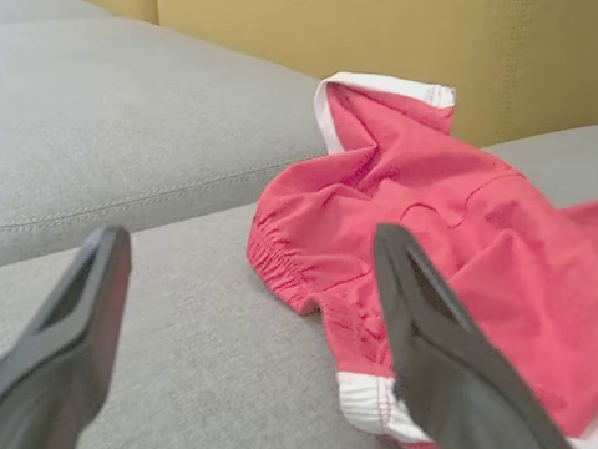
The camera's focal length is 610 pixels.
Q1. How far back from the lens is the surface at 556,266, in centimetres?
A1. 27.0 cm

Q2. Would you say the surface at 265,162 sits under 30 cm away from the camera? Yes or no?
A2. No

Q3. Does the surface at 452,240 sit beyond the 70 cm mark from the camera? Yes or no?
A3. No

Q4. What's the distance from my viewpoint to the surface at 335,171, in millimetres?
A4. 373 mm

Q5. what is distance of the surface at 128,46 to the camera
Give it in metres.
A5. 1.010 m

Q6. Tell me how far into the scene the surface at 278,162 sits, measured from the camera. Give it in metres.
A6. 0.617 m

